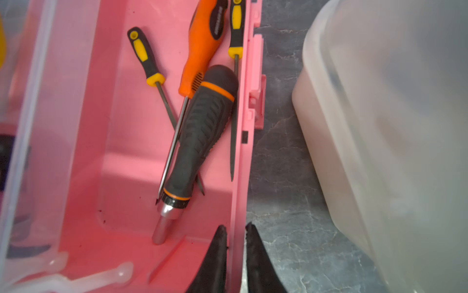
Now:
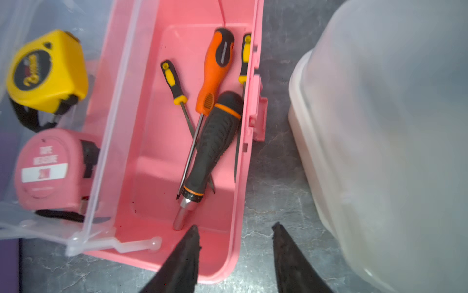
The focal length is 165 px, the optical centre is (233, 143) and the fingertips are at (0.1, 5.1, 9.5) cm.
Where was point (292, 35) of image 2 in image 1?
out of view
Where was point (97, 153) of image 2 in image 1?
[10, 153]
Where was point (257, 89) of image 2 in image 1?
[259, 55]
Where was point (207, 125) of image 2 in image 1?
[191, 110]
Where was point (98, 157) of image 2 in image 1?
[11, 159]
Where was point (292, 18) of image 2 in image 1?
out of view
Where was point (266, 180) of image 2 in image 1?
[266, 176]
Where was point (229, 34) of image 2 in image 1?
out of view
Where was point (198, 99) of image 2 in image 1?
[182, 78]
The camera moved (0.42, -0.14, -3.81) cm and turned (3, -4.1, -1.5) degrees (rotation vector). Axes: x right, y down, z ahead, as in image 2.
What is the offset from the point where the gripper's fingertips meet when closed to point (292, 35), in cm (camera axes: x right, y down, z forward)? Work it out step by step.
Match in image 1: out of view, so can't triangulate
Estimated depth ~ 21.8 cm
Right of the camera ~ 7.7 cm
Down from the camera ~ -13.3 cm
From the fingertips = (right, down, depth) - fingertips = (7.7, -13.3, 21.8) - (0.1, 5.1, 9.5) = (7.6, -18.4, 12.3) cm
Is that point where the fingertips would close? no
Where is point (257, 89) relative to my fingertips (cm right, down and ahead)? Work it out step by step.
Match in image 1: (259, 55)
Lens distortion: small
Without the rotation = (259, 55) rotated by (-3, 4.1, 1.5) degrees = (273, 66)
Parallax in y = 66 - 89 = -23 px
Pixels from centre = 66 - 143 = -77 px
Depth = (focal length * move down - pixels from centre * move ahead) / parallax = (165 * (-0.14) - (-77) * (-3.81)) / (-23) = (-23.1 - 293.37) / (-23) = -316.47 / (-23) = 13.8 cm
Right of the camera ~ 1.9 cm
Down from the camera ~ -4.2 cm
From the fingertips = (right, down, depth) - fingertips = (1.9, -4.2, 13.8) - (0.1, 5.1, 9.5) = (1.8, -9.3, 4.3) cm
Is that point where the fingertips would close? no
